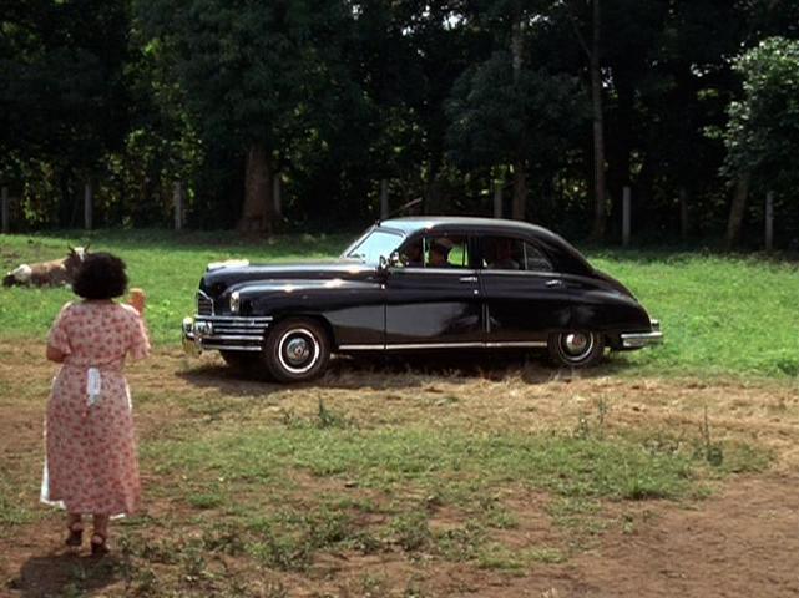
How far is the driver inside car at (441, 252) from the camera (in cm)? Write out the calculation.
Edge pixels: (439, 237), (439, 267)
Physical size ≈ 28.0 cm
Size in the image = 267 - 237 = 30 px
Focal length ≈ 1220 px
Distance = focal length · physical size / size in the image = 1220 · 28.0 / 30 = 1138.7 cm
